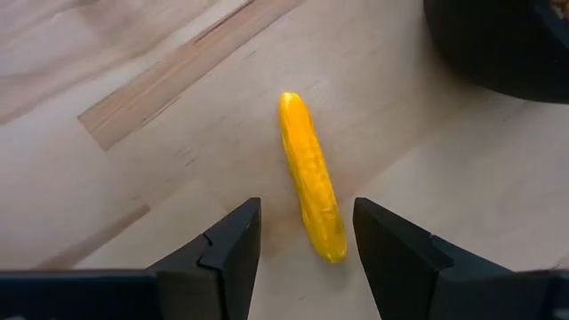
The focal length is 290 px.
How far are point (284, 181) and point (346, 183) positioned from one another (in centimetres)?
2.7

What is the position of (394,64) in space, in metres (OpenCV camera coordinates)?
(0.046, -0.042, 0.122)

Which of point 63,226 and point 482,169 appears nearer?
point 63,226

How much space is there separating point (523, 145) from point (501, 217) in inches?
1.37

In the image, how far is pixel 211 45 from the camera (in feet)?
0.368

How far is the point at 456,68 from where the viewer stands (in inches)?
4.50

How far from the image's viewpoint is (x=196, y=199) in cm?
11.5

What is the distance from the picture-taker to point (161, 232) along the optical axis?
114 millimetres

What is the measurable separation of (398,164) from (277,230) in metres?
0.059

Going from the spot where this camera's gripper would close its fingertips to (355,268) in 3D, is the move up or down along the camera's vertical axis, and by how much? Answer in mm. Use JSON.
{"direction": "down", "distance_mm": 27}

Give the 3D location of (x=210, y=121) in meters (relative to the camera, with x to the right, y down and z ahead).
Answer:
(-0.030, -0.016, 0.114)

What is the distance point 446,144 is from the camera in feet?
0.417

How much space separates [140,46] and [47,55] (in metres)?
0.033

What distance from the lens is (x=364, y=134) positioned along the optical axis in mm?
122

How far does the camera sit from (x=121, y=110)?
0.109m

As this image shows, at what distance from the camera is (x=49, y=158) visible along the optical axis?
0.107m

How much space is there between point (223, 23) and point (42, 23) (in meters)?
0.065

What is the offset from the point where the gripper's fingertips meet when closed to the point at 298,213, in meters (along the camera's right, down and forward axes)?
(-0.005, 0.002, 0.011)

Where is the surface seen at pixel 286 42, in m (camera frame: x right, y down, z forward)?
(0.000, -0.049, 0.116)

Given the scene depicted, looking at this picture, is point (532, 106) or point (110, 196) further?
point (532, 106)

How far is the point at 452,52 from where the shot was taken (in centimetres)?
10.7

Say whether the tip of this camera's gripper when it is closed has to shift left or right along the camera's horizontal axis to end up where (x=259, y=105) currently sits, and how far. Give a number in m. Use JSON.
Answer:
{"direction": "left", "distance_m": 0.021}

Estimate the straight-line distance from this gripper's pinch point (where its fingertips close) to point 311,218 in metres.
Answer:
0.002

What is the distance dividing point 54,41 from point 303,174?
0.341 feet
